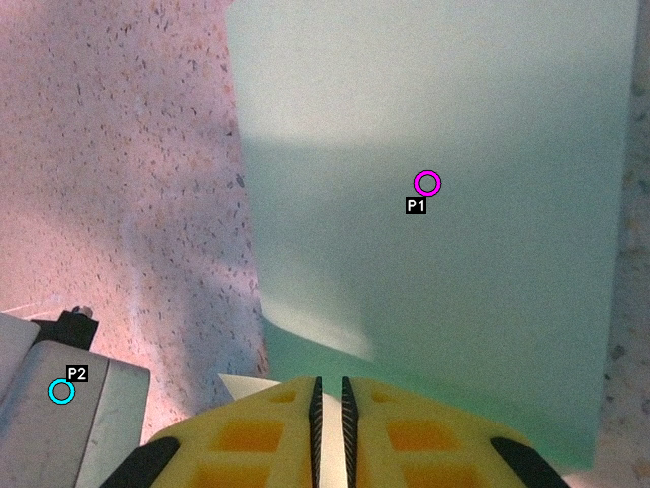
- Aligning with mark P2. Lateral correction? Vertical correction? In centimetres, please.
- Shift 5.2 cm to the left and 1.5 cm up.
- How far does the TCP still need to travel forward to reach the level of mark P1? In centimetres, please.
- 2.0 cm ahead.
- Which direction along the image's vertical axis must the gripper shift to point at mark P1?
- Shift up, then it points at mark P1.
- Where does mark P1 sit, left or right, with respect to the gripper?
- Right, judging by the image.
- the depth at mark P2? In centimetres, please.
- Roughly 7.5 cm.
